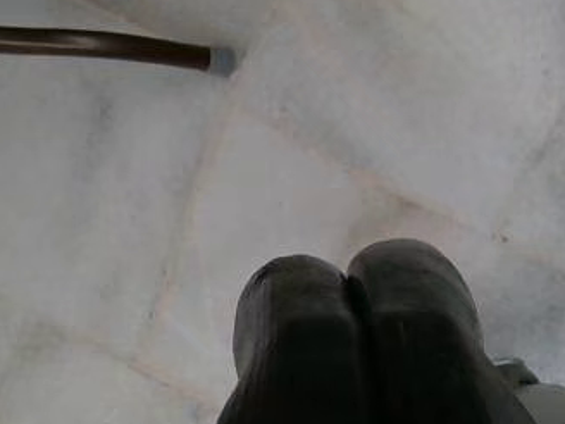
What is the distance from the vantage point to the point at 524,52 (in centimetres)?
59.0

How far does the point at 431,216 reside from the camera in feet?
1.969

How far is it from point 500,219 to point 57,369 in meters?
0.425

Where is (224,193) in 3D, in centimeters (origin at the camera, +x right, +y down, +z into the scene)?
(-5.1, -1.6, 62.0)

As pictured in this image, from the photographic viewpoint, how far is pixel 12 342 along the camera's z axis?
2.133 ft

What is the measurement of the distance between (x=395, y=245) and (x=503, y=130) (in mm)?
534

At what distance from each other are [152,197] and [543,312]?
0.358m

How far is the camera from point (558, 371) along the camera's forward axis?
1.941ft

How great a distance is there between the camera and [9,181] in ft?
2.110

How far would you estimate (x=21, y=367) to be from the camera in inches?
25.59

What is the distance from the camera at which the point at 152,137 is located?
2.052 feet

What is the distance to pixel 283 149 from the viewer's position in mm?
612

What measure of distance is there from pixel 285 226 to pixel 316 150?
0.072m

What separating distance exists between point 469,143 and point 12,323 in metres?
0.446

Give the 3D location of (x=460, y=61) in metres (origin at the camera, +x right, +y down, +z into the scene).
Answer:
(0.152, -0.129, 0.596)

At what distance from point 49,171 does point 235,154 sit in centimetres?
17.2

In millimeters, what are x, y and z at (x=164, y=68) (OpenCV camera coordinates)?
(-104, -127, 621)

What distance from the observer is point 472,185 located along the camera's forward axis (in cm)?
59.7
